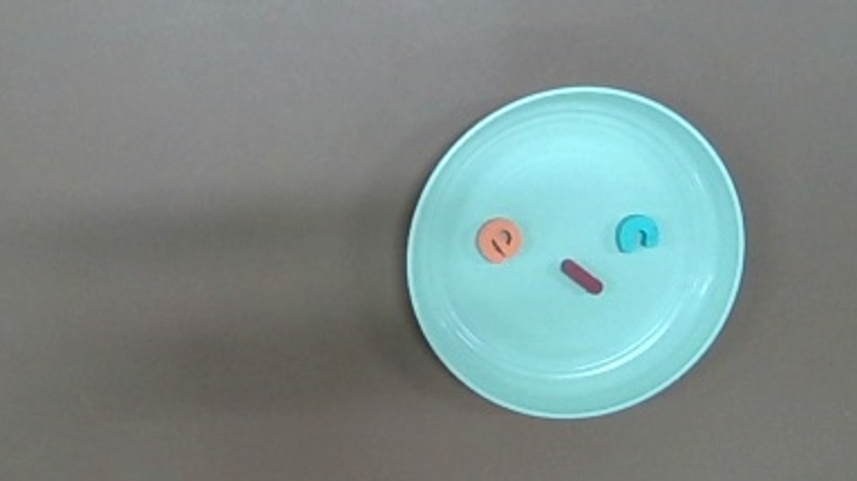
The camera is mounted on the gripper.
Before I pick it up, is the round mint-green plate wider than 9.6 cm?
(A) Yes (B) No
A

